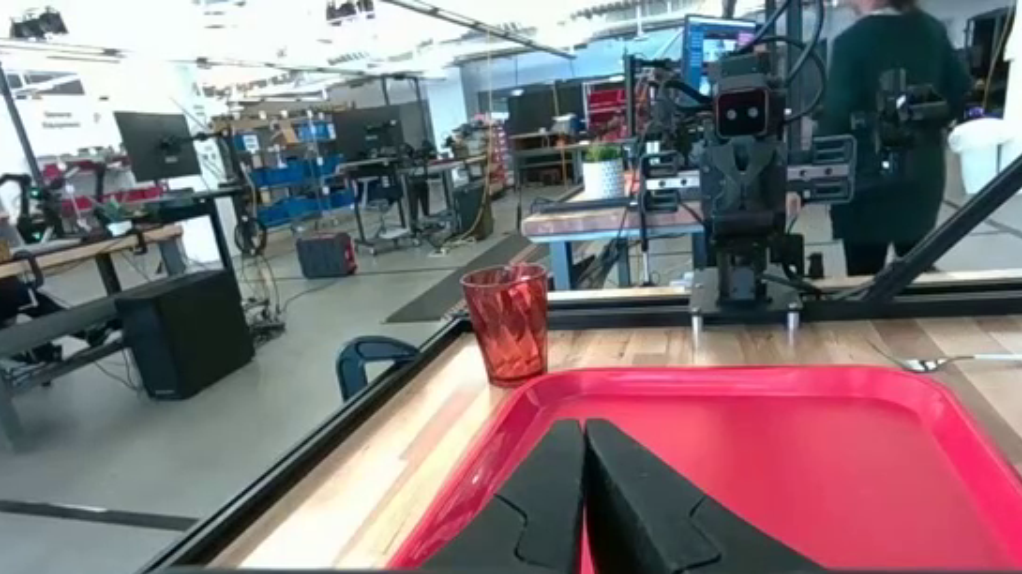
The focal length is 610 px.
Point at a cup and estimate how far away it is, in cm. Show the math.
Position in the image: (503, 289)
Endpoints: (504, 267), (504, 385)
Span in pixels = 385 − 267 = 118 px
Physical span ≈ 12.5 cm
Distance = focal length × physical span ÷ span in pixels = 610 × 12.5 ÷ 118 = 64.6 cm
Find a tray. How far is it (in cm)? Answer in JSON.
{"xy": [841, 451], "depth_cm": 43.2}
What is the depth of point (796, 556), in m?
0.06
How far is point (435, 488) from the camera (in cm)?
47.8
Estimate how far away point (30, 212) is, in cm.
329.9
